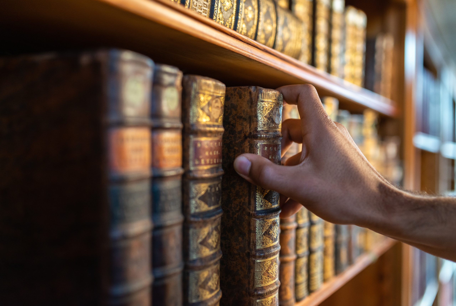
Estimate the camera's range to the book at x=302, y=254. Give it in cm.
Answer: 55.8 centimetres.
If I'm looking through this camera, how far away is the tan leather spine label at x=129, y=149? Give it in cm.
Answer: 29.3 centimetres.
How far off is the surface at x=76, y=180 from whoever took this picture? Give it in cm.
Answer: 29.3 centimetres.
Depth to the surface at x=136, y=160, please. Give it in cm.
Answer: 30.0 centimetres.
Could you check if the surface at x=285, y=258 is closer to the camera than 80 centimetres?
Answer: Yes.
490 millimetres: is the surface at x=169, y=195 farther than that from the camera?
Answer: No.
